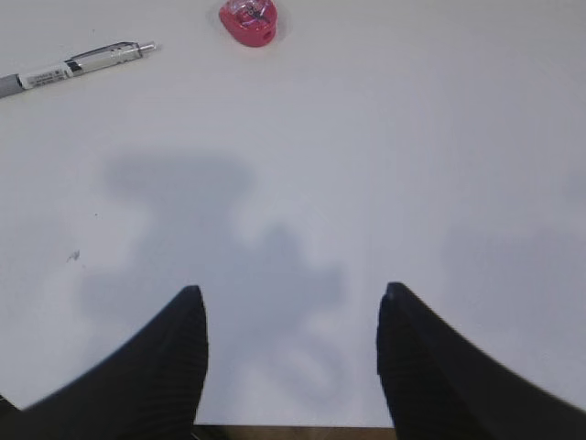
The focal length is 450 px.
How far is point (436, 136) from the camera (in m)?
0.337
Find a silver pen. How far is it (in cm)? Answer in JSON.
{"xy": [111, 55], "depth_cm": 32.4}
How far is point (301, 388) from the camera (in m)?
0.280
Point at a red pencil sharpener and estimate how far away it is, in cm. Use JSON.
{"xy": [249, 18], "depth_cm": 33.4}
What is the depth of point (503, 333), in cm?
30.0
